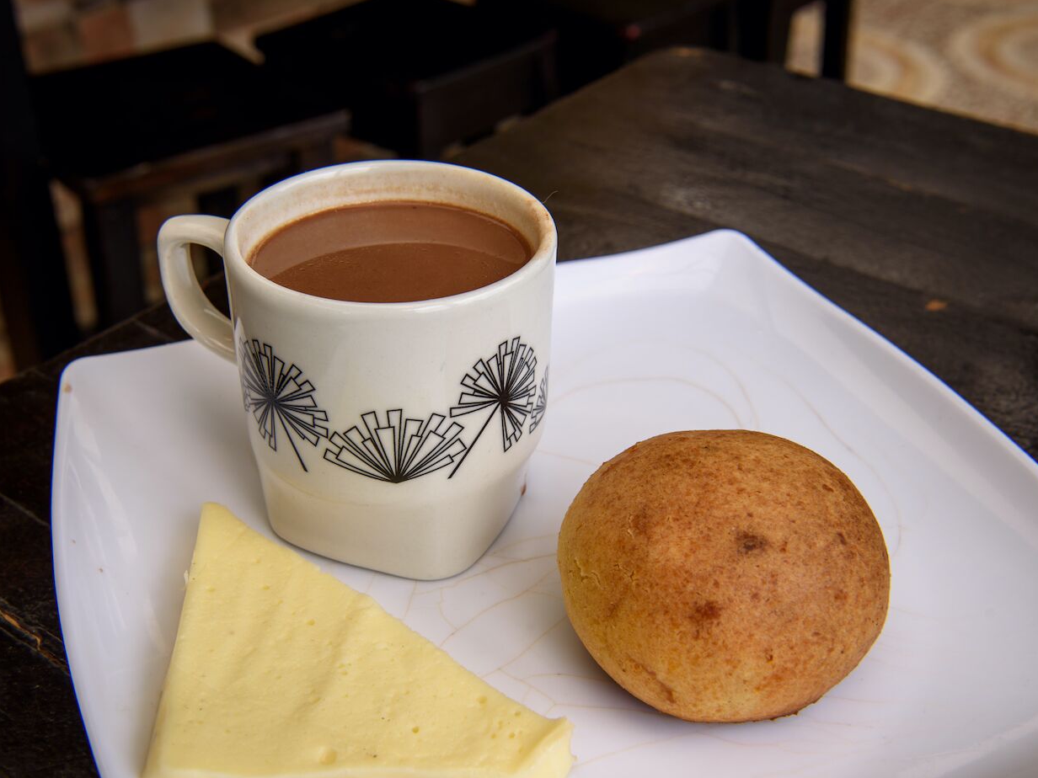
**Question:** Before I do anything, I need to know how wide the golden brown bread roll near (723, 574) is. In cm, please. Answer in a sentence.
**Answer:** In reality, the golden brown bread roll near (723, 574) is 7.5 cm wide.

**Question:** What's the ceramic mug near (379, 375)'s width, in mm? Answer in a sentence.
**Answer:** Side to side, the width of the ceramic mug near (379, 375) is about 83 mm.

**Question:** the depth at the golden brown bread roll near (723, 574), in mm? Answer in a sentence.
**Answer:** The z-distance from the camera to the golden brown bread roll near (723, 574) is 384 mm.

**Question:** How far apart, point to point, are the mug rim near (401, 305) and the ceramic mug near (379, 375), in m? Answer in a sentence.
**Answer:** distance from the mug rim near (401, 305) to the ceramic mug near (379, 375) is roughly 0.018 m

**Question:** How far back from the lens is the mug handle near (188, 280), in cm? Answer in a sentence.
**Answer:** The camera is separated from the mug handle near (188, 280) by 46.0 cm.

